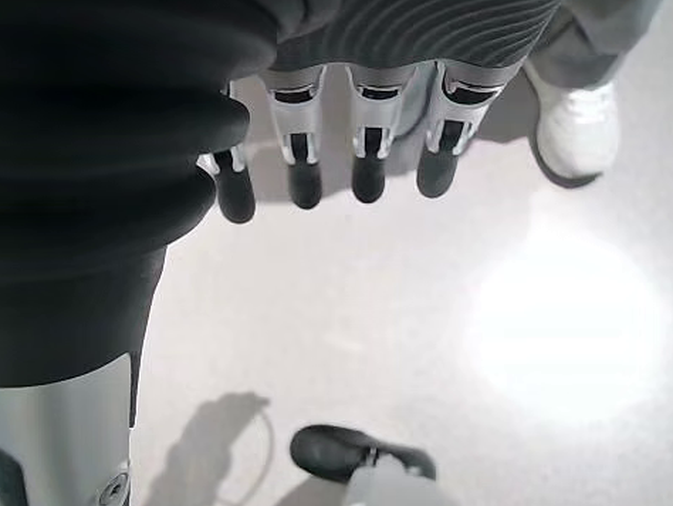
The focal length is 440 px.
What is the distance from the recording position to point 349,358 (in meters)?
0.637

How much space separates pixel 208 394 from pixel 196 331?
10.1 cm

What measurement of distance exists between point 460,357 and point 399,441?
140 millimetres

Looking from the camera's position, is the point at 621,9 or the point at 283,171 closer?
the point at 621,9

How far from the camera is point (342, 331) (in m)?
0.650

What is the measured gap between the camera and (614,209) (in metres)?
0.599

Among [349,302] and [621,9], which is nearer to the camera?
[621,9]

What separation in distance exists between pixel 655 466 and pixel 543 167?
16.06 inches

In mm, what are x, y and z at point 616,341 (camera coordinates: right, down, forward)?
(356, 114, 551)

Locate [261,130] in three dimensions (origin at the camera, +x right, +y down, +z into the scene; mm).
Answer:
(-131, -214, 776)

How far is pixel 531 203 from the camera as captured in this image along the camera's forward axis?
62.8 cm

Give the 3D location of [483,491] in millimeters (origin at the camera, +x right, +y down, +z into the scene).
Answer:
(188, 306, 553)

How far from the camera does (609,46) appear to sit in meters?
0.484

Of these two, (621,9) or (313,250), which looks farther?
(313,250)

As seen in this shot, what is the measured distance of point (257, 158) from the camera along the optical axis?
763 millimetres

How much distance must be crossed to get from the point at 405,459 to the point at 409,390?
8.9cm

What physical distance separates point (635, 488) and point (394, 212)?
0.468 metres

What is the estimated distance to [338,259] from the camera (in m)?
0.680

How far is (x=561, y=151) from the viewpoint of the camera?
59.2 centimetres

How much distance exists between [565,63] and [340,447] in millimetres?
578

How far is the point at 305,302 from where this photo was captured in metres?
0.675
